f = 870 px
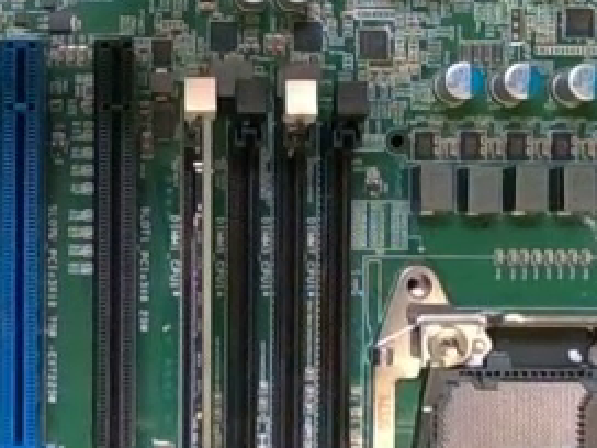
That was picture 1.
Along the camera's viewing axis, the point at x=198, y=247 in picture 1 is 19.1 centimetres out.
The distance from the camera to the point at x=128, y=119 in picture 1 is 18.4 centimetres.
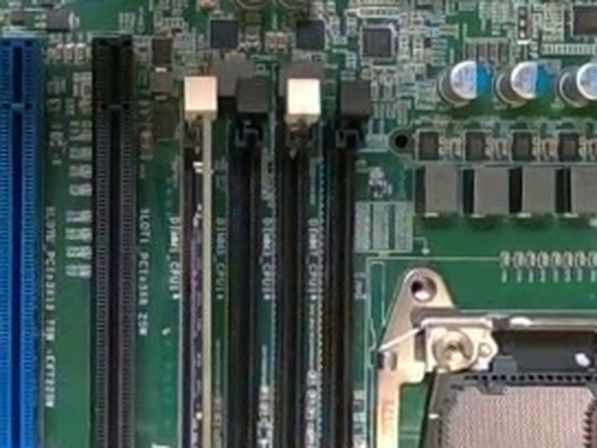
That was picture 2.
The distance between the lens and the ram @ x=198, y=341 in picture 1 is 19.2 centimetres.
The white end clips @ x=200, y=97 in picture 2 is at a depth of 17.2 centimetres.
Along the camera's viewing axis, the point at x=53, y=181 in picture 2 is 18.5 centimetres out.
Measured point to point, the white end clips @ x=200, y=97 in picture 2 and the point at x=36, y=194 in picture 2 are 4.0 centimetres apart.
